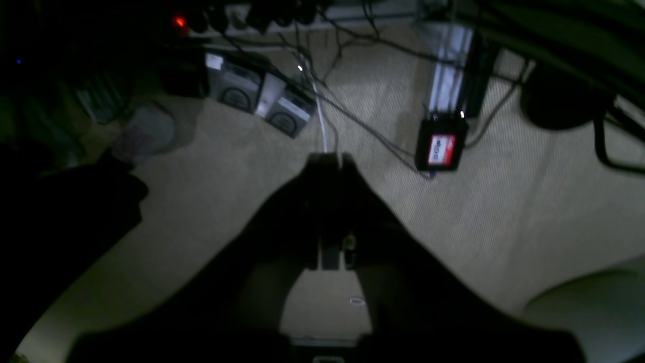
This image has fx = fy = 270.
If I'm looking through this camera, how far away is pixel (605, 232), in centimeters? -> 27.5 centimeters
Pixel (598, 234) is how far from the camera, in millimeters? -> 277 millimeters
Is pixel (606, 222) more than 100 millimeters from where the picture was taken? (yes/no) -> yes
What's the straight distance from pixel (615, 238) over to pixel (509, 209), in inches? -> 4.6 inches
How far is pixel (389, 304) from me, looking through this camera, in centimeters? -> 7.0 centimeters
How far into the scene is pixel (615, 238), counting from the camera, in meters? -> 0.277 meters
